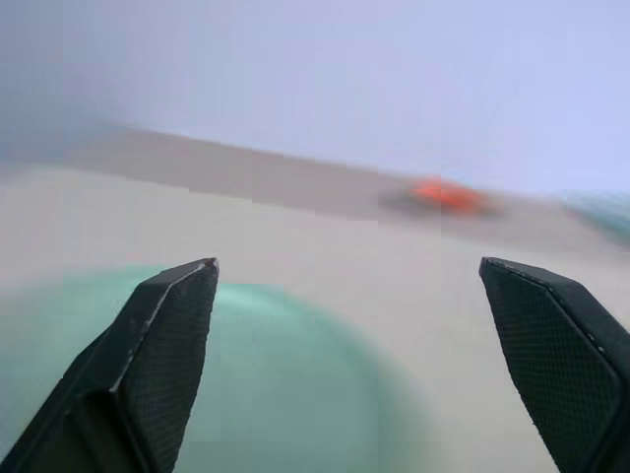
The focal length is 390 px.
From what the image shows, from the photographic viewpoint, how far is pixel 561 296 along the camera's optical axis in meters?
0.072

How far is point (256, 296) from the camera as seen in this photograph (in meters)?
0.266

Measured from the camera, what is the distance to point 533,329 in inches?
3.08

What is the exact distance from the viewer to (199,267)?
9.2 cm

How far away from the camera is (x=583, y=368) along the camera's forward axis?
0.210ft

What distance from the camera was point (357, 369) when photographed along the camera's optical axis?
0.695 feet

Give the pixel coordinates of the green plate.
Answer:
(277, 395)

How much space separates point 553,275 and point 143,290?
84 millimetres

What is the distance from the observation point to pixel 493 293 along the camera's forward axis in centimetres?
9.5

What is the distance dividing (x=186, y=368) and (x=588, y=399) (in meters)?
0.073

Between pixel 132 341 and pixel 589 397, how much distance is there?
0.246ft

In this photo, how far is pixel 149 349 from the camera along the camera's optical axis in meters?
0.064

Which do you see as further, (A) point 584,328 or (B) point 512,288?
(B) point 512,288

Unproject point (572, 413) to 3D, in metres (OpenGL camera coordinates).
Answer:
(0.045, -0.031, -0.067)

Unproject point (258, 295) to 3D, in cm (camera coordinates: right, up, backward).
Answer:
(-3.9, -3.9, -26.7)
